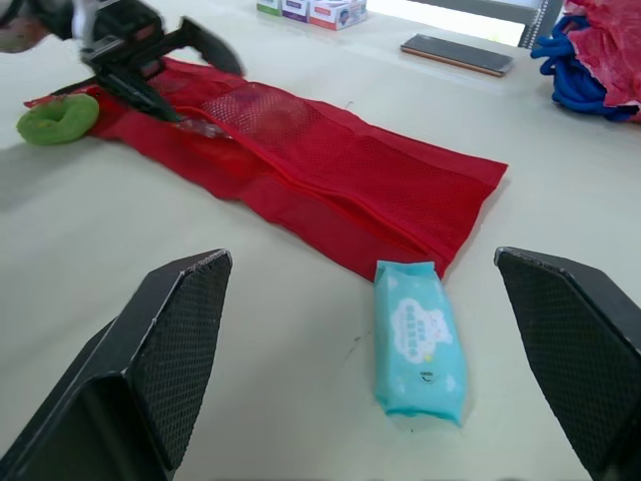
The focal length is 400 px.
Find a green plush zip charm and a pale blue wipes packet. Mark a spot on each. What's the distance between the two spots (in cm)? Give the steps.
Green plush zip charm: pixel (61, 120), depth ≈ 37.0 cm
Pale blue wipes packet: pixel (422, 371), depth ≈ 19.9 cm
Difference across the image ≈ 34.6 cm
Depth difference = 37.0 − 19.9 = 17.1 cm
Total distance = √(difference across the image² + depth difference²) = √(34.6² + 17.1²) = 38.6 cm
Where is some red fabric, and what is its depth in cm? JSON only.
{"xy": [368, 194], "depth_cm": 32.5}
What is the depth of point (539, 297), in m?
0.082
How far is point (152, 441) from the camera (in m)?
0.062
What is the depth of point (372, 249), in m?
0.290
